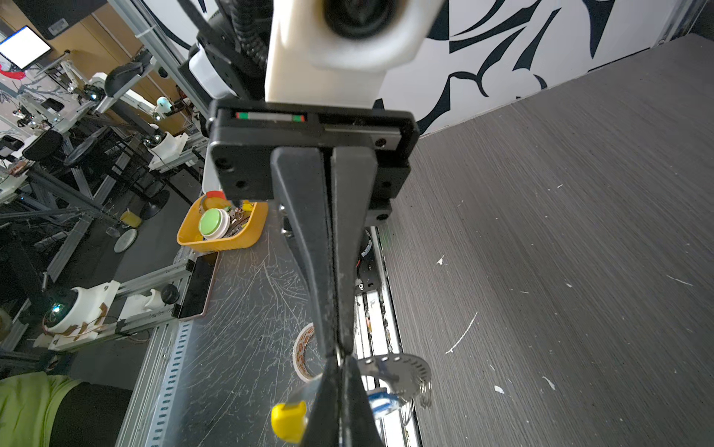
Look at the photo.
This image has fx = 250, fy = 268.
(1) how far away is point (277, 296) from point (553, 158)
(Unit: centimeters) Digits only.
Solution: 60.7
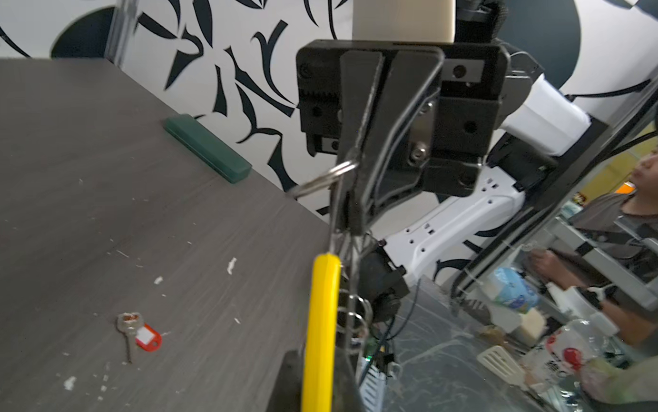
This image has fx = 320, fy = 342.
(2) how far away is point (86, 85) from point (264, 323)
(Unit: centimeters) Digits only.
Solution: 58.7
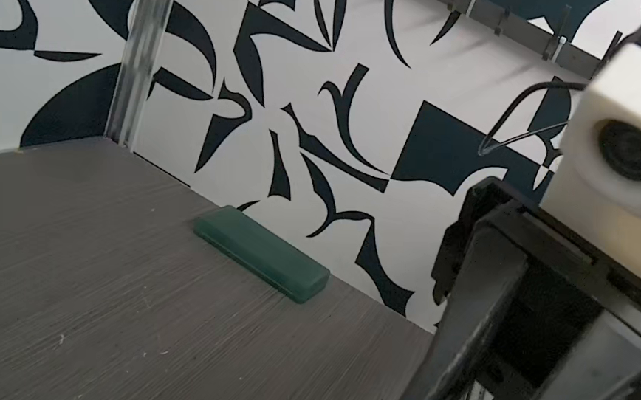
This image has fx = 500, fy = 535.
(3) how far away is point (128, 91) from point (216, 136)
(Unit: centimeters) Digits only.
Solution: 15.9
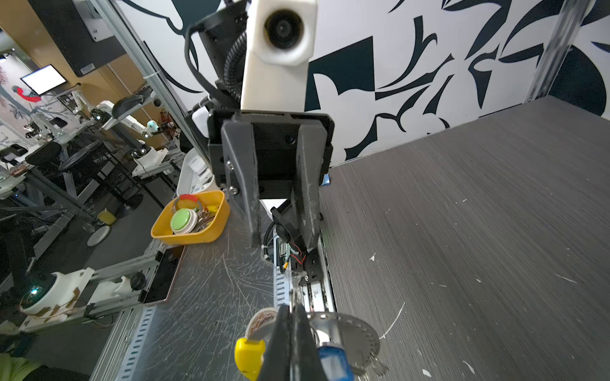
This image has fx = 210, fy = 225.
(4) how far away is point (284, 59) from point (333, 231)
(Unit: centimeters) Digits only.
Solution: 46.0
